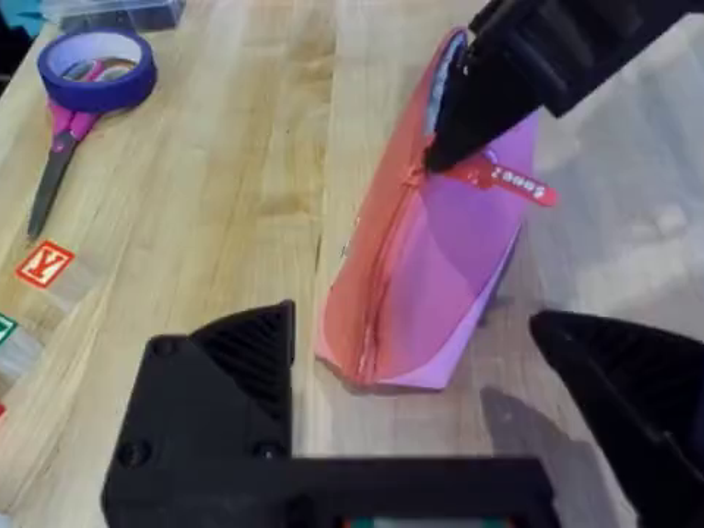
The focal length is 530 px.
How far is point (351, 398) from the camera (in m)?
0.298
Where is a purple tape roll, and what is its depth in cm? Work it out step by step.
Location: (116, 94)
Edges: (41, 78), (155, 64)
Apparent span = √((155 - 41)² + (78 - 64)²) = 115 px
Actual span ≈ 9.4 cm
Depth = focal length · actual span / apparent span = 530 · 9.4 / 115 = 43.3 cm
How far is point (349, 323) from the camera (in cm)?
27.0
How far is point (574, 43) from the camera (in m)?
0.159
